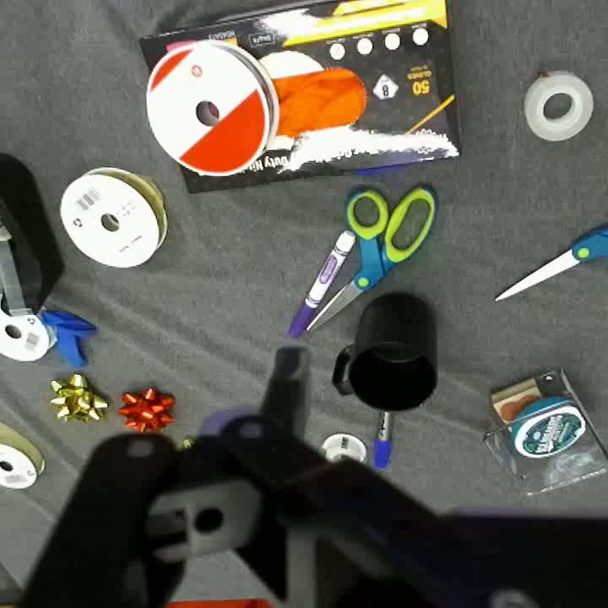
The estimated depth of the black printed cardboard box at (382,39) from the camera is 46.7 cm.
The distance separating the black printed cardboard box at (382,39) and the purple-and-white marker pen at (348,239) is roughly 20.4 cm.
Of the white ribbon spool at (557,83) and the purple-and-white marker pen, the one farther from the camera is the purple-and-white marker pen.
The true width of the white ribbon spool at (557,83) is 5.7 cm.
